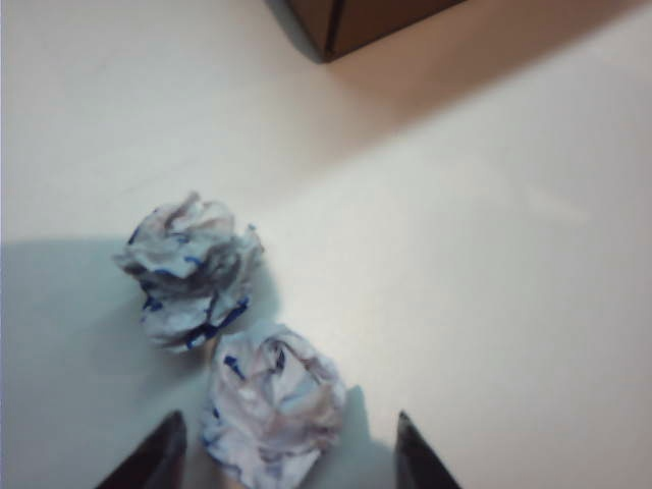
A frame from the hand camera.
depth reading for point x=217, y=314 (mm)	114
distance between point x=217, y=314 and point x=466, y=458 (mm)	83
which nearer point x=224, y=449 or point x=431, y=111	point x=224, y=449
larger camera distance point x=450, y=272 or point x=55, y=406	point x=450, y=272
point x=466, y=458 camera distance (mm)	134
